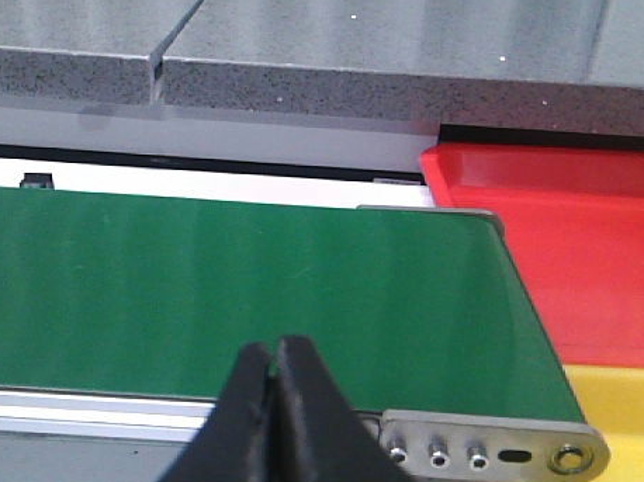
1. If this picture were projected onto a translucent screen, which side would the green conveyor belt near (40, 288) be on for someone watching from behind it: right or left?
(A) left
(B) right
(B) right
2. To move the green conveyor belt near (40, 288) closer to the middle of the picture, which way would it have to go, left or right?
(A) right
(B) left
(A) right
